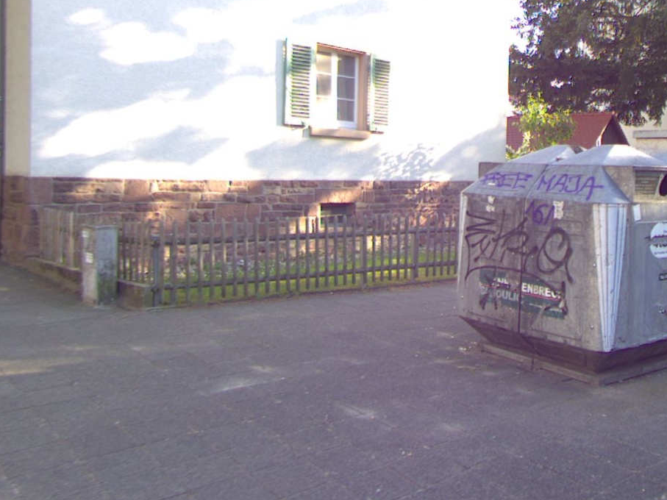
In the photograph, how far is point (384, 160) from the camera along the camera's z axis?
43.9 ft

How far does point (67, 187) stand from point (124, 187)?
2.45ft

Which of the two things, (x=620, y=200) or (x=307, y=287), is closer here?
(x=620, y=200)

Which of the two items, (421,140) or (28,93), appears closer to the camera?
(28,93)

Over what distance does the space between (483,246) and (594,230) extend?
1062 millimetres

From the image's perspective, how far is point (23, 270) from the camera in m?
9.24

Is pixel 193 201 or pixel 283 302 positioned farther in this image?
pixel 193 201

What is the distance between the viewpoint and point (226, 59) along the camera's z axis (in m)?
11.0

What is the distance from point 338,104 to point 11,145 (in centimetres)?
601

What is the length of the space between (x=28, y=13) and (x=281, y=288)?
177 inches

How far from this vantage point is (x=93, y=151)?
32.5 ft

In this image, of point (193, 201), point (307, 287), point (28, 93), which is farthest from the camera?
point (193, 201)

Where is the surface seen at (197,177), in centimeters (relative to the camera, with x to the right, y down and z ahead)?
(-192, -102, 1087)

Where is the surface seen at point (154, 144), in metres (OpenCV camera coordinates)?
(-2.41, -1.42, 10.43)

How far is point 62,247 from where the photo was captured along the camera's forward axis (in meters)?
9.00

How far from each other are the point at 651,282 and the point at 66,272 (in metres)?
6.30

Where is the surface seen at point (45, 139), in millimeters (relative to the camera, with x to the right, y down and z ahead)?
(-3489, -1334, 9499)

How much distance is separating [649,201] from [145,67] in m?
7.51

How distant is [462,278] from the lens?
19.2 ft

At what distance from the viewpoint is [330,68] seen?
1249 cm

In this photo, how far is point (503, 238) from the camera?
5.37m

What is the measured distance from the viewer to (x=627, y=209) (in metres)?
4.63

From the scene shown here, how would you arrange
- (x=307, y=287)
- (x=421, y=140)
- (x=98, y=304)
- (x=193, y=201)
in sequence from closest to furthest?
(x=98, y=304) → (x=307, y=287) → (x=193, y=201) → (x=421, y=140)
